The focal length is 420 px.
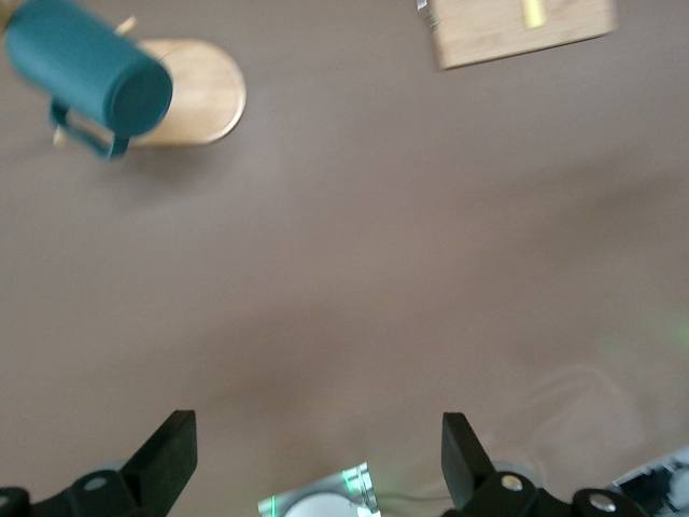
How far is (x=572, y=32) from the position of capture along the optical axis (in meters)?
0.699

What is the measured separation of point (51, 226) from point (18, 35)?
30.8 centimetres

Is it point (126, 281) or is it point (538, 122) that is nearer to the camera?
point (126, 281)

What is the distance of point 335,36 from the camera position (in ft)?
2.053

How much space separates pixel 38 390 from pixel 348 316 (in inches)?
18.23

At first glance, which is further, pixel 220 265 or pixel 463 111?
pixel 463 111

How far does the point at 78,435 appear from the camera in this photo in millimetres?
611

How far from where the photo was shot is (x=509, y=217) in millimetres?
736

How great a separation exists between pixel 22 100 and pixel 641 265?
3.509 feet

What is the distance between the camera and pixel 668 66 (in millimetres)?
774

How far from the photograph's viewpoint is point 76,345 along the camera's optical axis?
595 millimetres

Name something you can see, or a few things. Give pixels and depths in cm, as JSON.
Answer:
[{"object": "cup", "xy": [92, 75], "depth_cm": 33.9}]

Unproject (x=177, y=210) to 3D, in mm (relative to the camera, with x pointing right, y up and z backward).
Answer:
(-248, 76, -605)

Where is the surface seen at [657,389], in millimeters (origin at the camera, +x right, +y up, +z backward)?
(655, -267, -875)

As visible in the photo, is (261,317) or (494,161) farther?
(494,161)

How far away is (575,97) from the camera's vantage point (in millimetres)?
736

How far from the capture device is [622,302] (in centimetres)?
82.2

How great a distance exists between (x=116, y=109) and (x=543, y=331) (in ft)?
2.485
